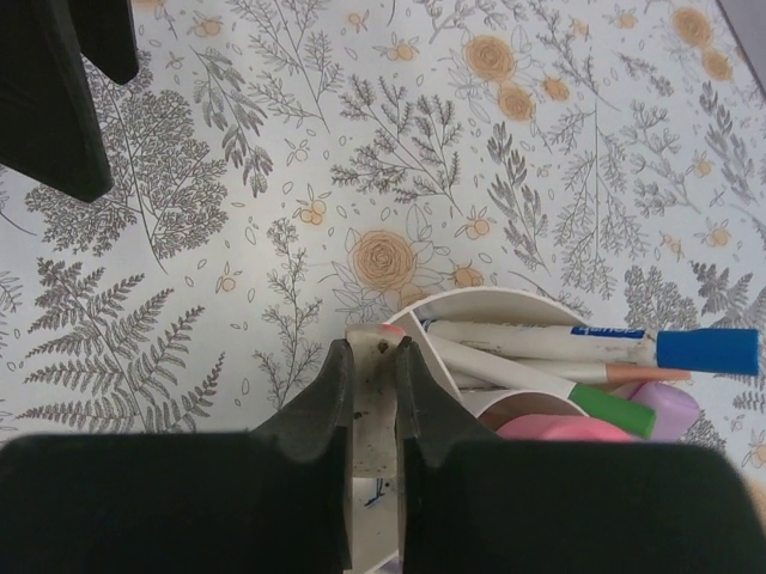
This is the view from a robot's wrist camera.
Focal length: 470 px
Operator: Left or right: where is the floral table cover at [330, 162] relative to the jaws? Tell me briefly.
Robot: The floral table cover? left.
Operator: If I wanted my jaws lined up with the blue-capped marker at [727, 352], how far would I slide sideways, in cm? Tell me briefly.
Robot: About 11.6 centimetres to the right, I think.
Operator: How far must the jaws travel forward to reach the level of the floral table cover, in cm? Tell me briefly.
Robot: Roughly 17.6 centimetres ahead of the tips.
